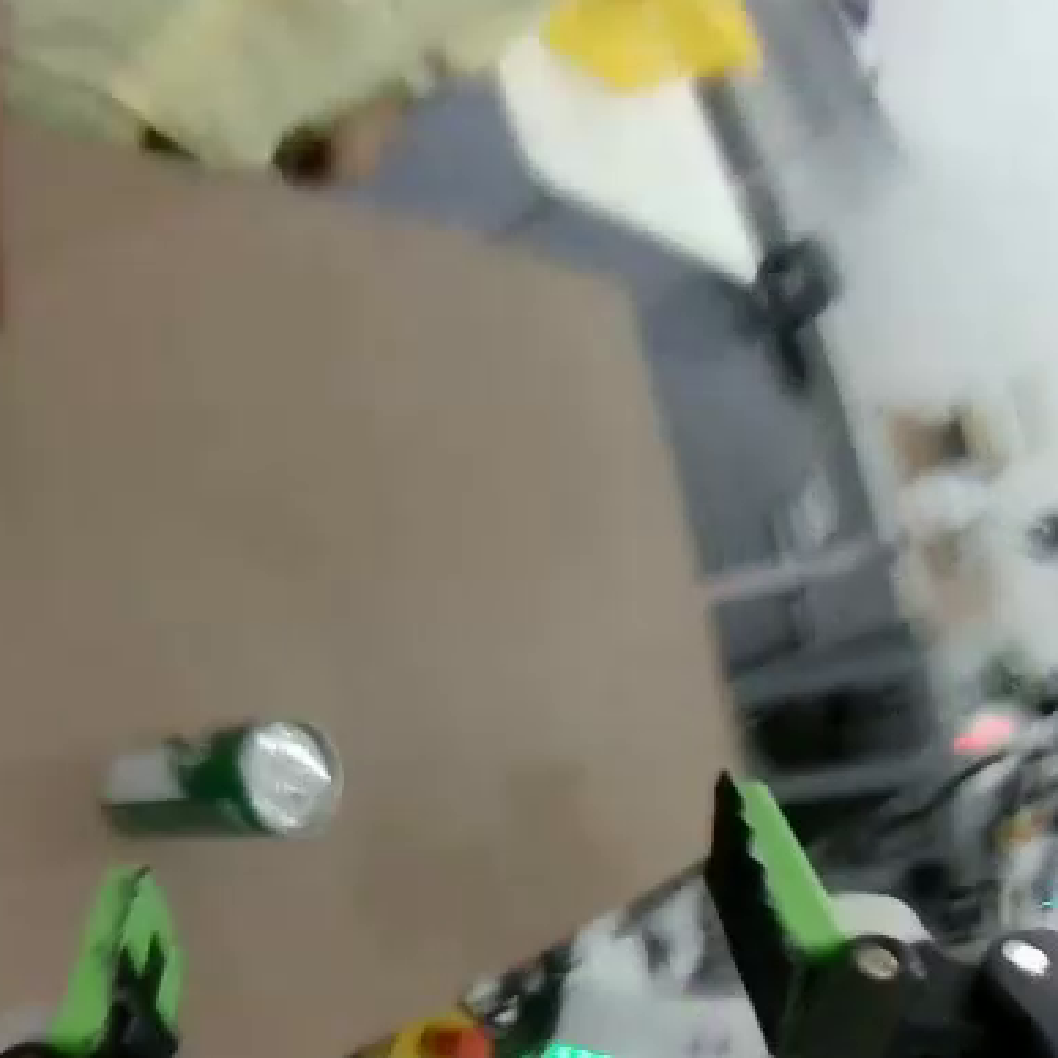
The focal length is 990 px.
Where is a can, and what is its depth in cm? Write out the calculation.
Position in the image: (220, 777)
Opposite edges: (222, 728), (222, 835)
Size in the image = 835 - 728 = 107 px
Physical size ≈ 4.8 cm
Depth = focal length * physical size / size in the image = 990 * 4.8 / 107 = 44.4 cm
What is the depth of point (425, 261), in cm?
78.7
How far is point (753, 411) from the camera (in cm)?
390.8
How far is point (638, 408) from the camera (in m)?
0.98
